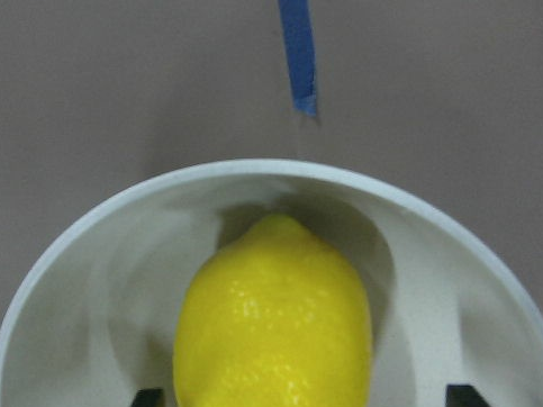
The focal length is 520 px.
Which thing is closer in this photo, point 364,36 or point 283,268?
point 283,268

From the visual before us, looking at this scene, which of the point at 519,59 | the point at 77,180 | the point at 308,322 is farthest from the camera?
the point at 77,180

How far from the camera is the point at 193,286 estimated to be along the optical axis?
0.169m

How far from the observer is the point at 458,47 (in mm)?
179

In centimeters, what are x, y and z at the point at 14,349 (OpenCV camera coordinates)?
(-7.0, 3.9, 13.9)

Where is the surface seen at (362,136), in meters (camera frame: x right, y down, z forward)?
(0.033, -0.024, 0.188)

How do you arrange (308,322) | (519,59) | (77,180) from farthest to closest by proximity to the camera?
(77,180) > (519,59) > (308,322)

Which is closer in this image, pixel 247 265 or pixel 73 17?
pixel 247 265

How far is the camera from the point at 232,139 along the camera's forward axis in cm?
19.3

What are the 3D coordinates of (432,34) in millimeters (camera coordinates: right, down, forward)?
(54, -57, 179)

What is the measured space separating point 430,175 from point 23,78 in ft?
0.507

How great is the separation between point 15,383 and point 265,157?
0.357 feet

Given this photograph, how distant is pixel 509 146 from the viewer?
0.184 metres

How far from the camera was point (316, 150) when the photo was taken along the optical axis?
0.191m

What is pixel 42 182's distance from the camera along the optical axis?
20.3 centimetres

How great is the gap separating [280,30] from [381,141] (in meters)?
0.053

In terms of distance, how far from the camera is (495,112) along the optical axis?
183mm

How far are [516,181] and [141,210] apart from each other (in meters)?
0.130

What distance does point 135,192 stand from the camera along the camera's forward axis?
0.449 feet

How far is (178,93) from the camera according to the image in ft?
0.627

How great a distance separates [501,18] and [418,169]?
5.6 centimetres

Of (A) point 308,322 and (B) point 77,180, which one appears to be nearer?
(A) point 308,322

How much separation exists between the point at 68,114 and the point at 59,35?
0.028 metres
